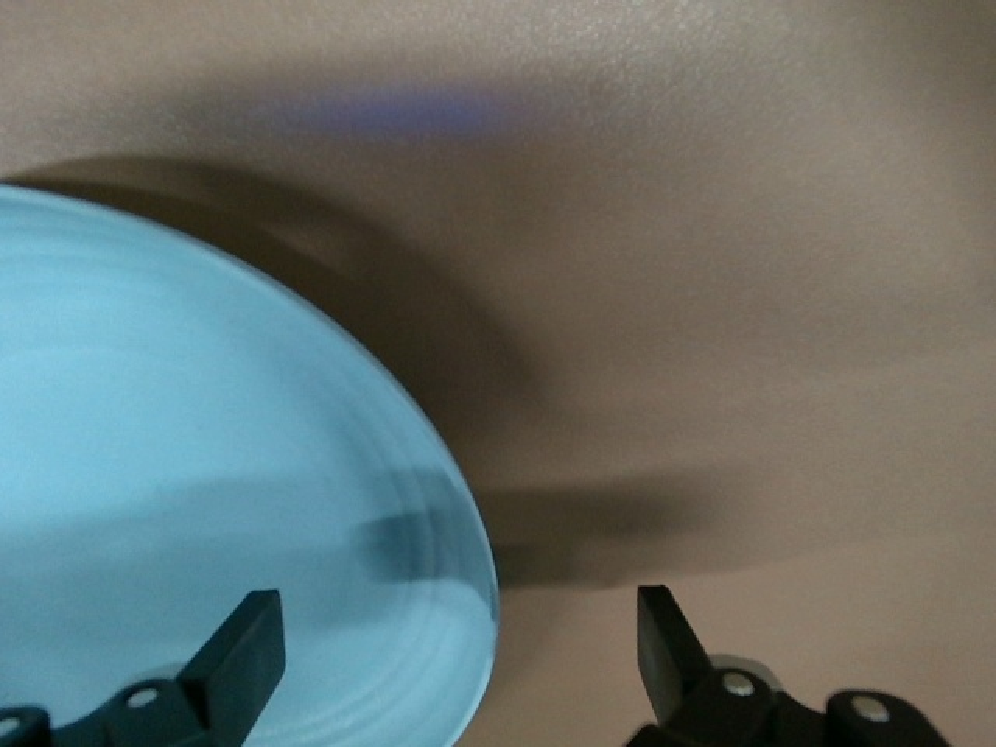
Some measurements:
tool tip to the light blue plate at (209, 447), in tool frame
Tell me briefly.
Answer:
Head 2.6 inches left, 1.6 inches up and 0.1 inches back.
